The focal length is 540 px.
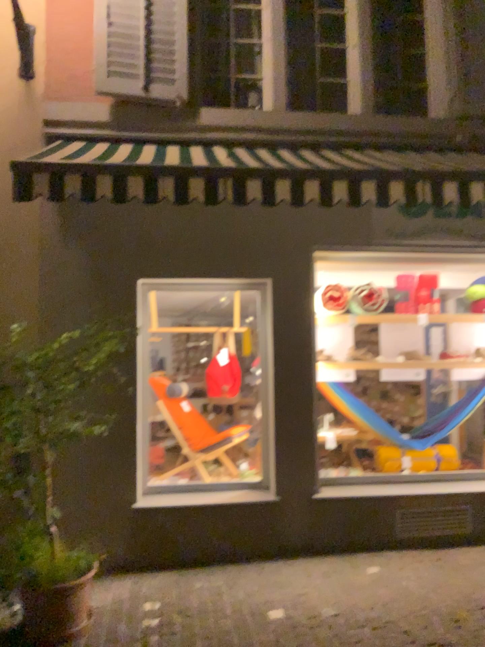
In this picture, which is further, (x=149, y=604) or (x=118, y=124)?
(x=118, y=124)

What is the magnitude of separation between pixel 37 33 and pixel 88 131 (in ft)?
2.52

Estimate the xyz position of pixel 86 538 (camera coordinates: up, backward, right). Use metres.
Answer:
(-1.65, -4.04, -1.16)

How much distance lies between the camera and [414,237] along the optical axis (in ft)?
15.3

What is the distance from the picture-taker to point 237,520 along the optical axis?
4266 millimetres

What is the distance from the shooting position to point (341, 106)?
15.6ft

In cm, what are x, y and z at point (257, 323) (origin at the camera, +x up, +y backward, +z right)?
(-6, -445, 13)

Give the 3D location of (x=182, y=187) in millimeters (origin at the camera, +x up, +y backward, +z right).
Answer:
(750, -3152, -345)

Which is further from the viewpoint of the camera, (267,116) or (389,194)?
(267,116)

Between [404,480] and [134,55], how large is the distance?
399 centimetres

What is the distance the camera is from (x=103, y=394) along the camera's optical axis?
4.15 metres

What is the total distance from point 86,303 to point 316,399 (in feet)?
6.50

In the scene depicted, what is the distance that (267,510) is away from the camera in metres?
4.31

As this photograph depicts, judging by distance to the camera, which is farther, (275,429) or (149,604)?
(275,429)

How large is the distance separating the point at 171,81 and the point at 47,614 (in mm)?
3874

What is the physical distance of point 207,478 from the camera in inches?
180

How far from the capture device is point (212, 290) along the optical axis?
4.41 m

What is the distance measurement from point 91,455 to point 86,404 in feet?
1.38

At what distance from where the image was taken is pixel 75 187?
3.04 m

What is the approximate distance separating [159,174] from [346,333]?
2520 mm

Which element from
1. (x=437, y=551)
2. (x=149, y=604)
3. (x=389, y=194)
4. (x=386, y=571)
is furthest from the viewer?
(x=437, y=551)

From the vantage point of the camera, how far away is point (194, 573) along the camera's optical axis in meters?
3.93

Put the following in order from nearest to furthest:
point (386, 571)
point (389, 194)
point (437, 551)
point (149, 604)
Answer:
point (389, 194) → point (149, 604) → point (386, 571) → point (437, 551)
